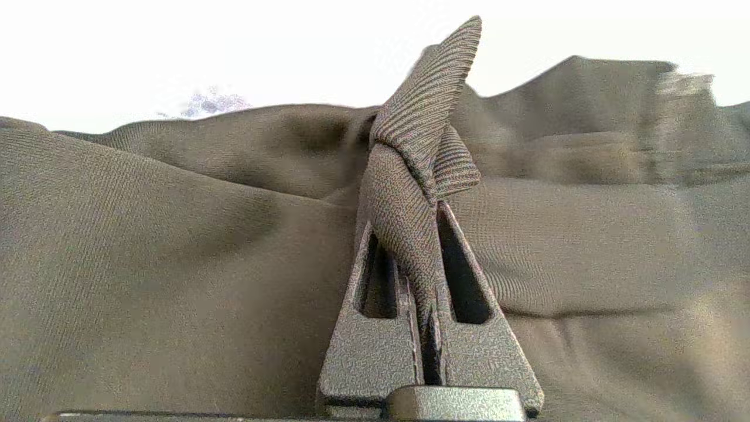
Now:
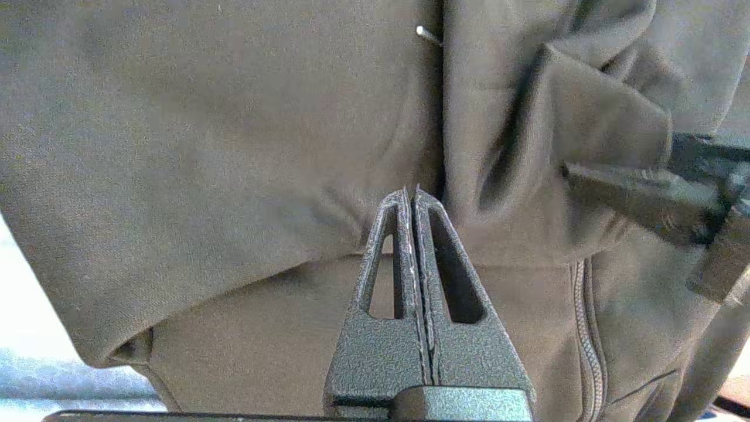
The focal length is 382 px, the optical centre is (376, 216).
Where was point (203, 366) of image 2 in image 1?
out of view
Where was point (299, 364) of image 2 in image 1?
out of view
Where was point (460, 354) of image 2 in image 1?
on the gripper
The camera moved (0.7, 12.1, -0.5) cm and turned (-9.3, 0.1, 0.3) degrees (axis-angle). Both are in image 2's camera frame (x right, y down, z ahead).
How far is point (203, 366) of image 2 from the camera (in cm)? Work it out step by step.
Match in image 1: out of view, so can't triangulate
Estimated depth: about 16.8 cm
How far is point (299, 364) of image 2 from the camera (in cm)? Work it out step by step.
Match in image 1: out of view, so can't triangulate
Estimated depth: about 18.9 cm
